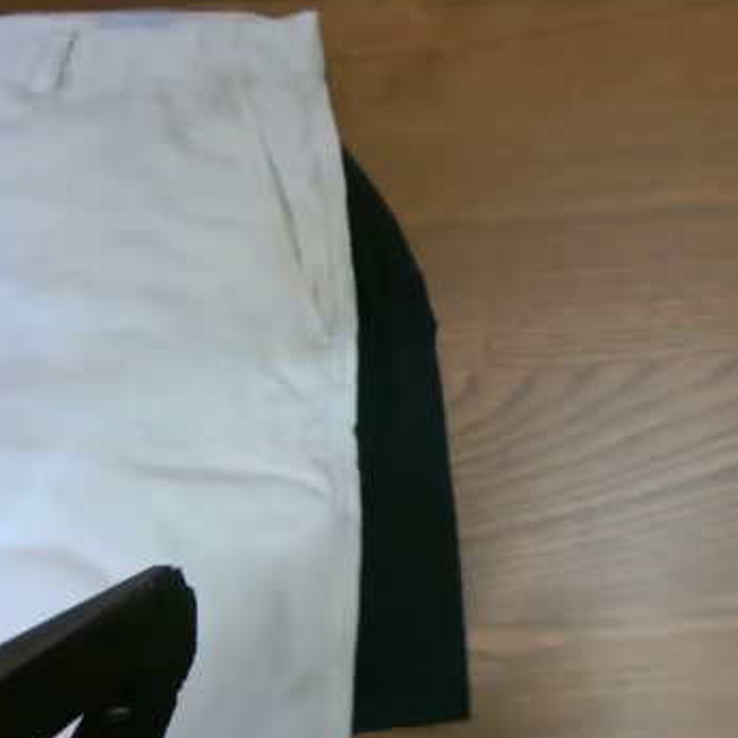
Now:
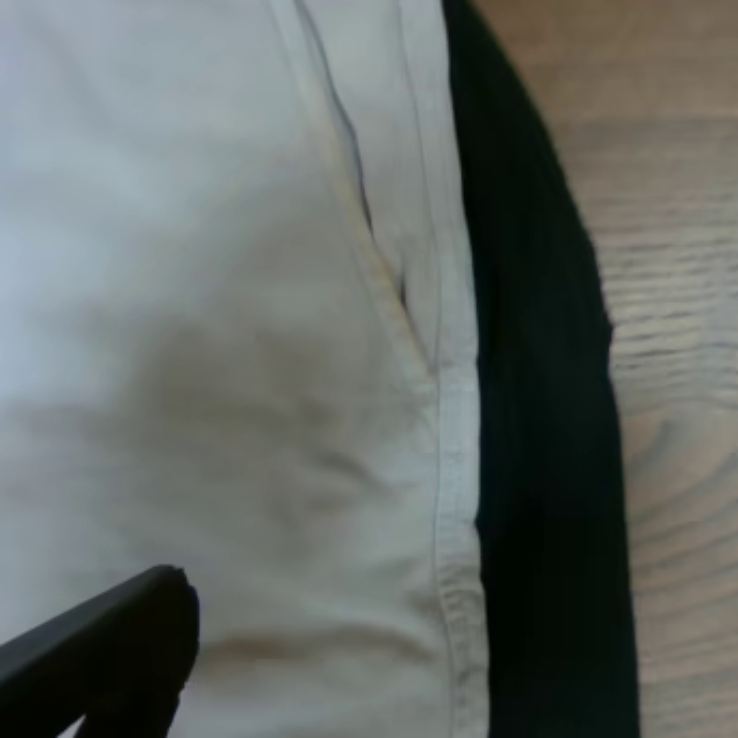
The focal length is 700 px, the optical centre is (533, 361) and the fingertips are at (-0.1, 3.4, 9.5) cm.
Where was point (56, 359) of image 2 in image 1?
[114, 306]
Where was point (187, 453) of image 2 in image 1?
[191, 363]
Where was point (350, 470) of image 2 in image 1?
[280, 382]
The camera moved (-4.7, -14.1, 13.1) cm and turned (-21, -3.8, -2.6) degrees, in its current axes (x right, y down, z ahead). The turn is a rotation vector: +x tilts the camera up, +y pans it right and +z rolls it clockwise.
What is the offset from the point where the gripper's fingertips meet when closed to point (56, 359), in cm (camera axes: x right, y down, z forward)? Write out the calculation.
Match in image 1: (114, 306)
Lens distortion: small
With the camera's turn undone = (114, 306) rotated by (21, 3.8, 2.6) degrees = (144, 15)
Shift in y = 15 - 359 = -344 px
Pixels from centre = 15 - 361 = -346 px
Depth = (focal length * move down - pixels from centre * move ahead) / shift = (700 * (-14.1) - (-346) * 13.1) / (-344) = (-9870 - (-4532.6)) / (-344) = -5337.4 / (-344) = 15.5 cm
Right of the camera = (x - centre x) * depth / focal length = (56 - 533) * 15.5 / 700 = -10.6 cm
Down from the camera = (y - centre y) * depth / focal length = (359 - 361) * 15.5 / 700 = 0.0 cm
Offset = (right, down, depth) - fingertips = (-10.6, 0.0, 15.5) - (-0.1, 3.4, 9.5) = (-10.5, -3.4, 6.0) cm
Between the fingers? no
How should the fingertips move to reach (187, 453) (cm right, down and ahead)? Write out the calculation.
Match in image 1: (191, 363)
Lens distortion: small
With the camera's turn undone = (191, 363) rotated by (21, 3.8, 2.6) degrees = (231, 83)
Shift in y = 83 - 453 = -370 px
Pixels from centre = 83 - 361 = -278 px
Depth = (focal length * move down - pixels from centre * move ahead) / shift = (700 * (-14.1) - (-278) * 13.1) / (-370) = (-9870 - (-3641.8)) / (-370) = -6228.2 / (-370) = 16.8 cm
Right of the camera = (x - centre x) * depth / focal length = (187 - 533) * 16.8 / 700 = -8.3 cm
Down from the camera = (y - centre y) * depth / focal length = (453 - 361) * 16.8 / 700 = 2.2 cm
Offset = (right, down, depth) - fingertips = (-8.3, 2.2, 16.8) - (-0.1, 3.4, 9.5) = (-8.2, -1.2, 7.3) cm
Between the fingers? no
